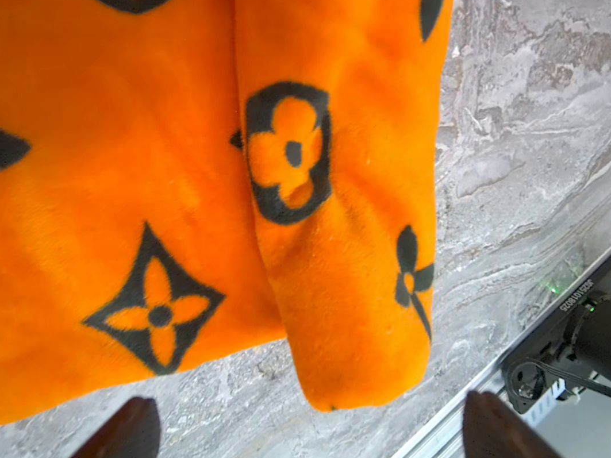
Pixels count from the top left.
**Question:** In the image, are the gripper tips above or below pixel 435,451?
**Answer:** above

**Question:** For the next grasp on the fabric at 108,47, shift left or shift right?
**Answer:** left

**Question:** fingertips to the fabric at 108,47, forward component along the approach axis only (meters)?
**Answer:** 0.083 meters

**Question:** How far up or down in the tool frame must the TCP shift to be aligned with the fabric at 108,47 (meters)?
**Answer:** 0.065 meters up

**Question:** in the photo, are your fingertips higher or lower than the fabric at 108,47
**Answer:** lower

